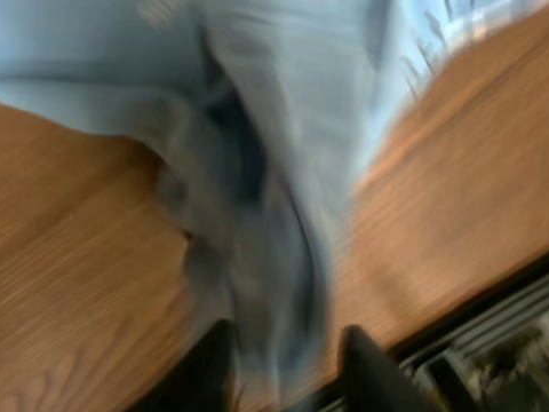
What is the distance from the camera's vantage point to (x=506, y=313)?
0.345m

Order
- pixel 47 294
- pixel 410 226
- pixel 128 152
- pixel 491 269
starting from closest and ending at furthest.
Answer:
pixel 128 152 → pixel 47 294 → pixel 410 226 → pixel 491 269

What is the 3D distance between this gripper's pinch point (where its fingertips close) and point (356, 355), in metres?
0.020

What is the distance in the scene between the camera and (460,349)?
356mm

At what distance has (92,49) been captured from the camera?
178 mm

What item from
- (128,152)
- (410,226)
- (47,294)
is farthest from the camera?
(410,226)

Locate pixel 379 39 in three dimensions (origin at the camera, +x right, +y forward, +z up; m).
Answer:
(0.055, 0.193, 0.088)

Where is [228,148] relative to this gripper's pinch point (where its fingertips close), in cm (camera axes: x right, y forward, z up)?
(-2.8, 10.3, 6.5)

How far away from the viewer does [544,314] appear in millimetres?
352

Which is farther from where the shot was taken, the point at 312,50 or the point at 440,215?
the point at 440,215

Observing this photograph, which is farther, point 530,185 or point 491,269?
point 491,269

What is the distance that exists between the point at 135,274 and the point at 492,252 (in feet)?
0.949

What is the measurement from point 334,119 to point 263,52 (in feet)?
0.168

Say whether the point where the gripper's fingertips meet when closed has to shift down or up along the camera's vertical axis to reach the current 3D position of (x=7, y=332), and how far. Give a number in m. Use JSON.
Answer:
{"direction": "down", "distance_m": 0.051}

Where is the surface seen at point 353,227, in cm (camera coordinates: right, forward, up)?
(5.8, 26.8, -1.5)

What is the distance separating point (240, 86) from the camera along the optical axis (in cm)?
18.7

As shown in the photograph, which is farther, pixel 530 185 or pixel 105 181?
pixel 530 185

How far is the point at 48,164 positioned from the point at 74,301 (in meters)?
0.101

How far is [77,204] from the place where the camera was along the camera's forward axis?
0.715ft

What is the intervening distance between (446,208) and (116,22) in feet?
0.803

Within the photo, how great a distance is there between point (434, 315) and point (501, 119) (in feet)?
0.625

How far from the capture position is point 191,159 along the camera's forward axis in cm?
20.2

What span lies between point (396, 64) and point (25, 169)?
0.207 m

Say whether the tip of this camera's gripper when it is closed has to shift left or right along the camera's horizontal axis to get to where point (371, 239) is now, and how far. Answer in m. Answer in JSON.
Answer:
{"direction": "right", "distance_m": 0.070}

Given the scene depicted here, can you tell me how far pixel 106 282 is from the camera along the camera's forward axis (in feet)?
0.823

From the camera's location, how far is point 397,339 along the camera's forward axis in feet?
1.158

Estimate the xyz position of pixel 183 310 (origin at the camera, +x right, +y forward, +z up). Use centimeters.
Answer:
(-6.7, 27.8, -7.8)
